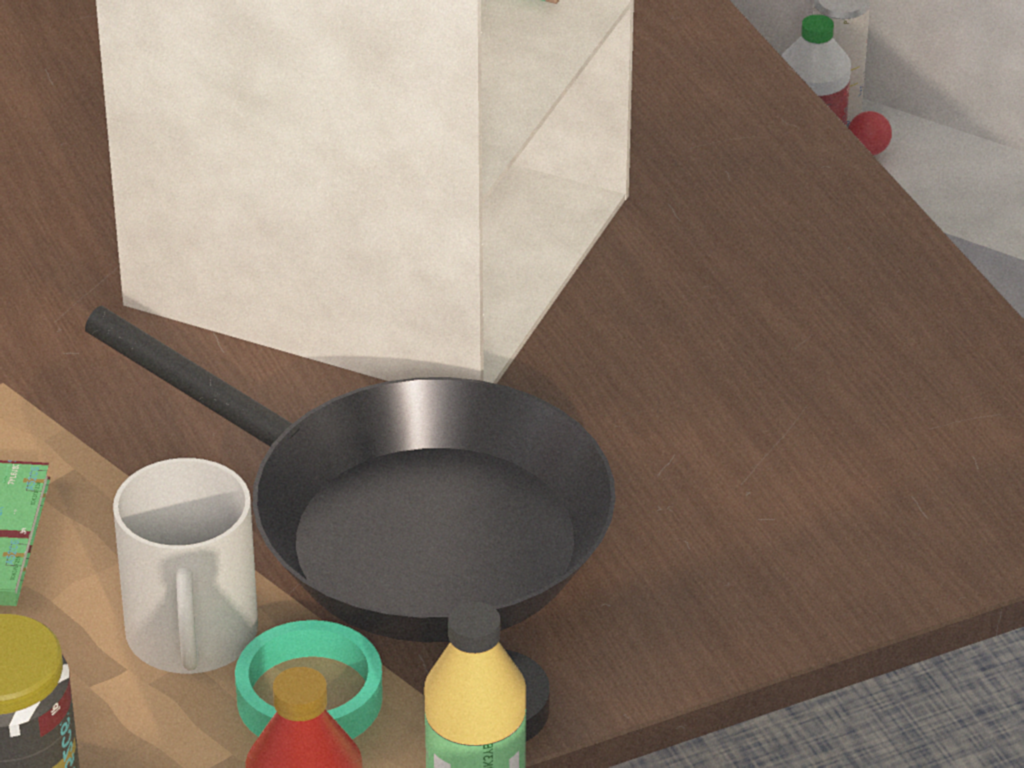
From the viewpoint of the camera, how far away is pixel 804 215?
2.660m

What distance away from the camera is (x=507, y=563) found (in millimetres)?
2359

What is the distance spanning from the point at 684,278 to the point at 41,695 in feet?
2.349

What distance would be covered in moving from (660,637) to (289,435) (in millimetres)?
292

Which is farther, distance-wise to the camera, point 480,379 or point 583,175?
point 583,175

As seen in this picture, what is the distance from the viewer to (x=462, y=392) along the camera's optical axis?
2.442 m

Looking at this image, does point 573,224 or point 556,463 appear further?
point 573,224

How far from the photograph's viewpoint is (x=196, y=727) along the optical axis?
2247 mm

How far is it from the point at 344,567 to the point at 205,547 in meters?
0.160

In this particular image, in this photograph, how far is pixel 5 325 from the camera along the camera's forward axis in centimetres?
255.9

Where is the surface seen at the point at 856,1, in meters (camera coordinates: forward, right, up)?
(3.382, 0.327, 0.363)

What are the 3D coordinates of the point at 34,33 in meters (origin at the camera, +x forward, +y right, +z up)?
(2.846, -0.382, 0.280)

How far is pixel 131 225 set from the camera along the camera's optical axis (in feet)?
8.284

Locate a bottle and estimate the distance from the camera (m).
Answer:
(475,697), 2.069 m

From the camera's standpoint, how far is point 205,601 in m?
2.248

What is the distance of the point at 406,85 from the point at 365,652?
14.78 inches

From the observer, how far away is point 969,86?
3413 mm

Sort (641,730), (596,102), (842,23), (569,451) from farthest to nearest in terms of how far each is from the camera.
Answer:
(842,23) → (596,102) → (569,451) → (641,730)
